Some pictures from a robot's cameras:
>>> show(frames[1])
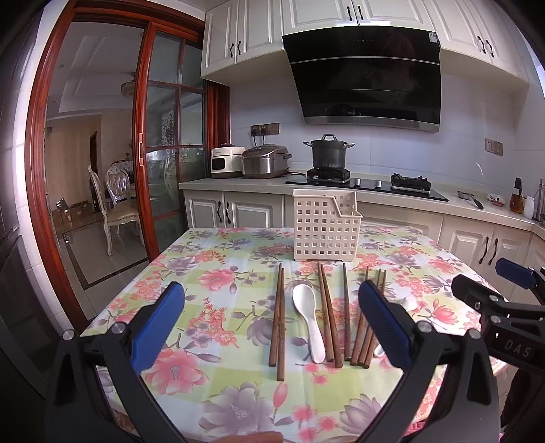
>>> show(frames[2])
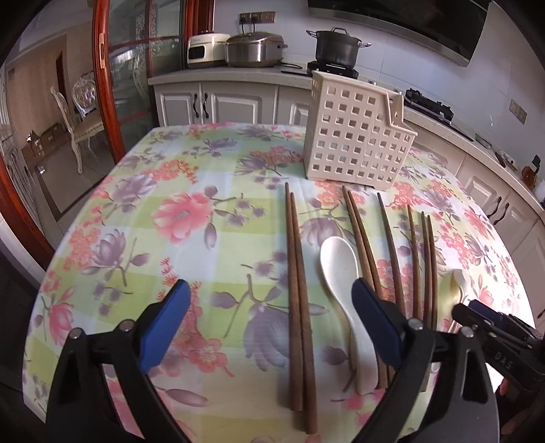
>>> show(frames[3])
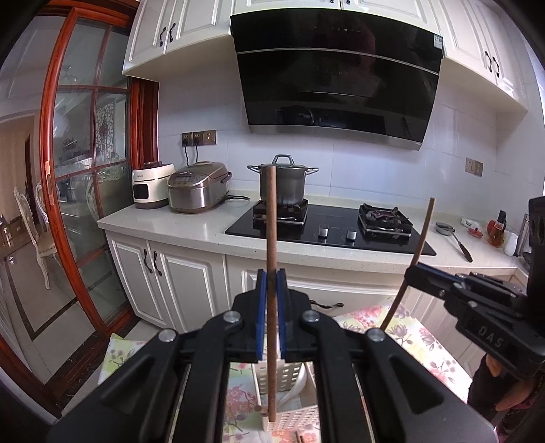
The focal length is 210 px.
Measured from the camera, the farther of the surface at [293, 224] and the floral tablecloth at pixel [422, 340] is the surface at [293, 224].
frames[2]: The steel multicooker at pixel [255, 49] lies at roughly 75 cm from the camera.
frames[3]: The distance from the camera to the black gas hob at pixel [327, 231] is 78 cm.
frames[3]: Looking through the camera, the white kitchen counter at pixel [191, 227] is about 80 cm away.
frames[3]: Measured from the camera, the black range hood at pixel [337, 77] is 70 cm away.
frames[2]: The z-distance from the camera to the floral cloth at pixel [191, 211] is 24 cm.
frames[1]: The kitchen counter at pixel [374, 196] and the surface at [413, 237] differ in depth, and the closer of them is the surface at [413, 237].
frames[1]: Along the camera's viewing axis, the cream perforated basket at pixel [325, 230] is 43 cm out.
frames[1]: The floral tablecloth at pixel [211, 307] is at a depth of 32 cm.
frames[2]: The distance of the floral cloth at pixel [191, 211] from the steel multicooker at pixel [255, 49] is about 98 cm.
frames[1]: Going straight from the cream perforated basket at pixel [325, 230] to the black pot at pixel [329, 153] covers 74 cm.
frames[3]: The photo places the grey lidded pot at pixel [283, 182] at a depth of 80 cm.
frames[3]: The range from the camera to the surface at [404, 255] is 61 cm.
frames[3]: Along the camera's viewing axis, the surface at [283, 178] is 79 cm out.
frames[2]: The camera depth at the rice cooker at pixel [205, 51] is 81 cm.
